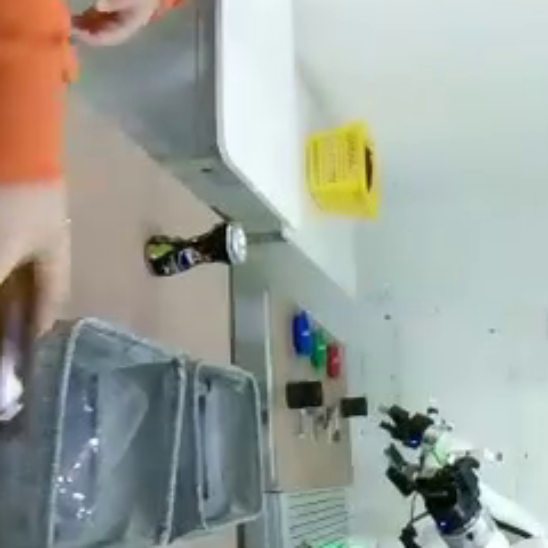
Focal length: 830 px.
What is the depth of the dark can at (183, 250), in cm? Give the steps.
Real size ≈ 13.8 cm
Opposite edges: (146, 256), (245, 241)
Apparent size = √((245 - 146)² + (256 - 241)²) = 100 px
Distance = focal length · real size / apparent size = 830 · 13.8 / 100 = 114.5 cm
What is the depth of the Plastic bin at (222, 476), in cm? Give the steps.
Real size ≈ 24.7 cm
Opposite edges: (217, 527), (232, 368)
Apparent size = √((232 - 217)² + (527 - 368)²) = 160 px
Distance = focal length · real size / apparent size = 830 · 24.7 / 160 = 128.1 cm
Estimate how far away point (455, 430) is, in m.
3.944
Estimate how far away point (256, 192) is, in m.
1.749
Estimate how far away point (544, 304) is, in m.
3.917
